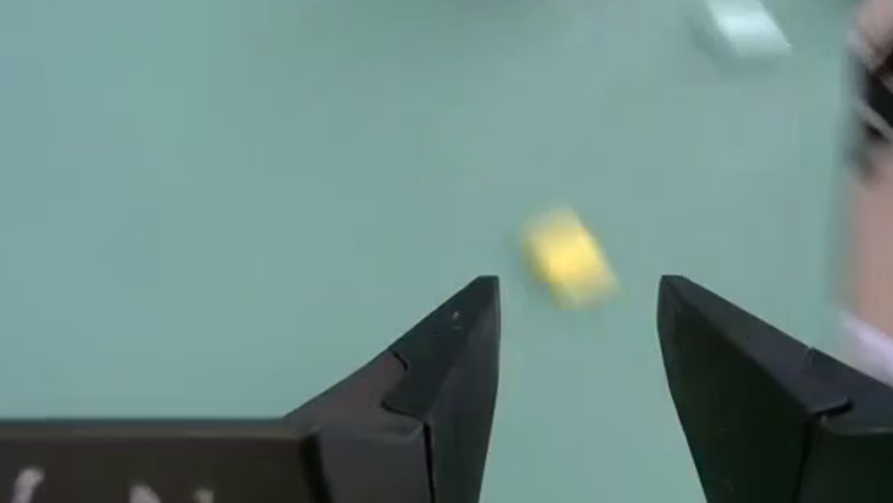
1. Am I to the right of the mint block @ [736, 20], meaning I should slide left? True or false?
False.
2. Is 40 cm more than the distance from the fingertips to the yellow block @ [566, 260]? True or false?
True.
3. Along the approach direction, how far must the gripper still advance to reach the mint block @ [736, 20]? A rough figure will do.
33 cm ahead.
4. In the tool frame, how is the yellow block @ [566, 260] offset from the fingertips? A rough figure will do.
The gripper should go 1 cm right, 6 cm down and 15 cm forward.
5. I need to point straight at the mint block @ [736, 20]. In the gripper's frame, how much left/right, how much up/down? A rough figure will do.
To line the gripper up with the mint block @ [736, 20] in its own frame, it should move 14 cm right and 5 cm up.
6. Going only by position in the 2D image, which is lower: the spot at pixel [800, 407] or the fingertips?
In the 2D image, the spot at pixel [800, 407] appears lower than the fingertips.
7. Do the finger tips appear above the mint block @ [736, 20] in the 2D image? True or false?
False.
